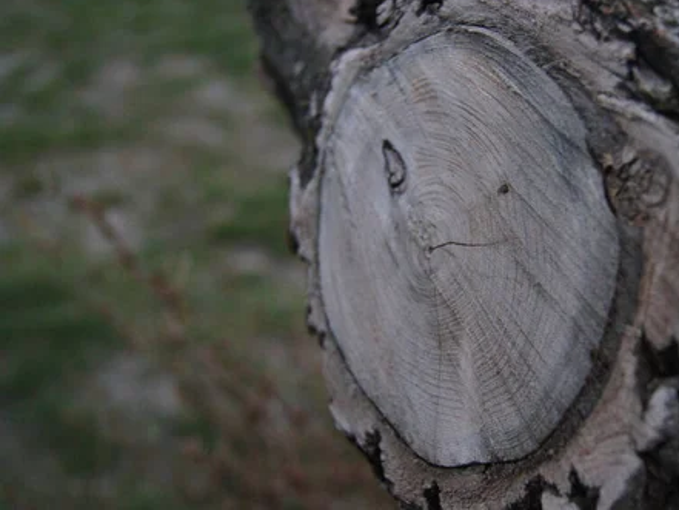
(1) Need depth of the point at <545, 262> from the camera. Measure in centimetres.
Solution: 54.4 cm
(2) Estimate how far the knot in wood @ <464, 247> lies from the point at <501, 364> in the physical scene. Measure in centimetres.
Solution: 5.0 cm
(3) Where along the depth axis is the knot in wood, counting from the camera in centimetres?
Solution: 56.9 cm
